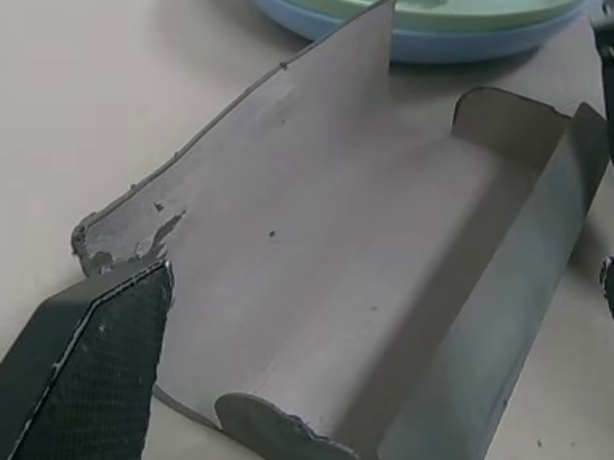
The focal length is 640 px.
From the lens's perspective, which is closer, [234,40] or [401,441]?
[401,441]

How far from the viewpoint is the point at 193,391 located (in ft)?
0.545

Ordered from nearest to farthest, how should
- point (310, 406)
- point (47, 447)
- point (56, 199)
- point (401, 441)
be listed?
1. point (47, 447)
2. point (401, 441)
3. point (310, 406)
4. point (56, 199)

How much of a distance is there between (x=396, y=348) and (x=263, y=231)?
6.1cm

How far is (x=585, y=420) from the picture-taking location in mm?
160

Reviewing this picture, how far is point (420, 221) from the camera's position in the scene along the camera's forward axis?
21.5cm

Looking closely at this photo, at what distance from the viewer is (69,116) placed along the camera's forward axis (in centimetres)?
26.0

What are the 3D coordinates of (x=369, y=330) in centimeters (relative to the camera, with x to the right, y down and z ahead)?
(1.8, 2.9, 18.2)

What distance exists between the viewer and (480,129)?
242 mm

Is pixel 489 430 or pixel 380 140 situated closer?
pixel 489 430

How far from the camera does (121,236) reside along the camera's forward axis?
150mm

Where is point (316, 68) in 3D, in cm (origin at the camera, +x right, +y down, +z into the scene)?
(0.3, -5.3, 20.5)

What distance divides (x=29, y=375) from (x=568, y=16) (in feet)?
0.915

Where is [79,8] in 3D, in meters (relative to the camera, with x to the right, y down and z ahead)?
(-0.118, -0.116, 0.332)

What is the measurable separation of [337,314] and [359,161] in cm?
7.4

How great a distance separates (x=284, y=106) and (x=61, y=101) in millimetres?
120

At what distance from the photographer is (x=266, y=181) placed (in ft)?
0.678

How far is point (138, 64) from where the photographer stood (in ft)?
0.954

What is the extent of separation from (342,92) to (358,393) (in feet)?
0.360

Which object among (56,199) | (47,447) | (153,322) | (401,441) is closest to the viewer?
(47,447)

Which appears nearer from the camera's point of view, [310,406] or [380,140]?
[310,406]

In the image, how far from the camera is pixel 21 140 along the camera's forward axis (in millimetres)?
248

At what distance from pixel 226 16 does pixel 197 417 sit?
0.229 metres
